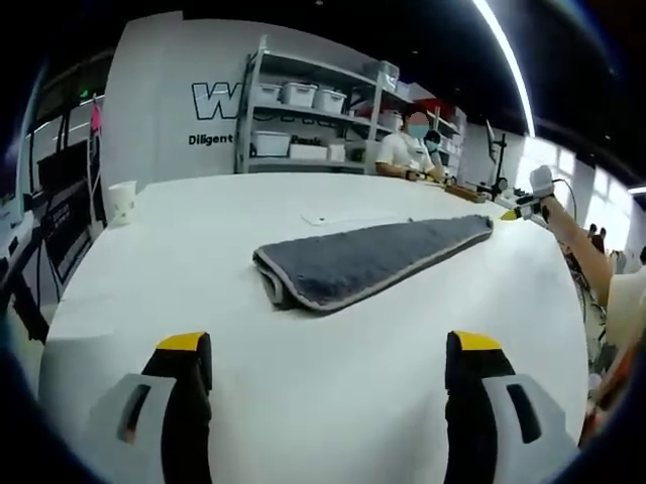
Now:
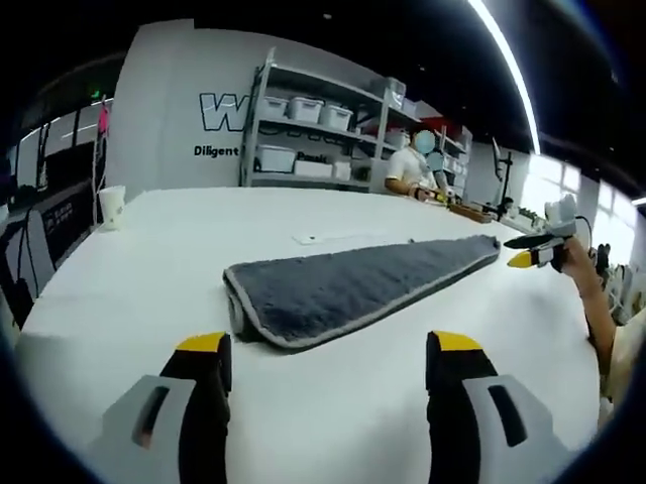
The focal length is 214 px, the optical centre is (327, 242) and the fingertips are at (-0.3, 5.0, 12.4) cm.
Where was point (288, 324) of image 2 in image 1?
[320, 291]
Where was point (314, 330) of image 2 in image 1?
[341, 295]
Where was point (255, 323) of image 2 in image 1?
[293, 292]
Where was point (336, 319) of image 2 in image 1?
[357, 286]
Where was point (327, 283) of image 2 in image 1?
[345, 257]
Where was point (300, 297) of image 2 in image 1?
[325, 269]
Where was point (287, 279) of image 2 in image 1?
[311, 255]
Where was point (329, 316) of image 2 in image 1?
[352, 284]
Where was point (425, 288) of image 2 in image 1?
[426, 261]
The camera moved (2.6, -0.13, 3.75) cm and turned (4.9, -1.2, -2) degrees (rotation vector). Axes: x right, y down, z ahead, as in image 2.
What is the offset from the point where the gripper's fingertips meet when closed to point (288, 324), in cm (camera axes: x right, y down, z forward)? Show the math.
Match in image 1: (320, 291)
Lens distortion: small
Without the rotation = (320, 291) rotated by (-4.9, 1.2, 2) degrees = (322, 310)
Shift in x = 322 - 288 = 34 px
Pixels from centre = 322 - 327 = -5 px
Depth = (focal length * move right - pixels from centre * move ahead) / shift = (214 * 2.6 - (-5) * 3.75) / 34 = (556.4 - (-18.75)) / 34 = 575.15 / 34 = 16.9 cm
Right of the camera ≈ -3.2 cm
Down from the camera ≈ 6.9 cm
From the fingertips = (right, down, depth) - fingertips = (-3.2, 6.9, 16.9) - (-0.3, 5.0, 12.4) = (-2.9, 1.9, 4.5) cm
Is that point where the fingertips would close? no
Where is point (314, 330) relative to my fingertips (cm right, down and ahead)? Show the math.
Match in image 1: (341, 295)
Lens distortion: small
Without the rotation = (341, 295) rotated by (-4.9, 1.2, 2) degrees = (344, 316)
Shift in x = 344 - 314 = 30 px
Pixels from centre = 344 - 327 = 17 px
Depth = (focal length * move right - pixels from centre * move ahead) / shift = (214 * 2.6 - 17 * 3.75) / 30 = (556.4 - 63.75) / 30 = 492.65 / 30 = 16.4 cm
Right of the camera ≈ -1.0 cm
Down from the camera ≈ 7.2 cm
From the fingertips = (right, down, depth) - fingertips = (-1.0, 7.2, 16.4) - (-0.3, 5.0, 12.4) = (-0.7, 2.2, 4.0) cm
Is that point where the fingertips would close? no
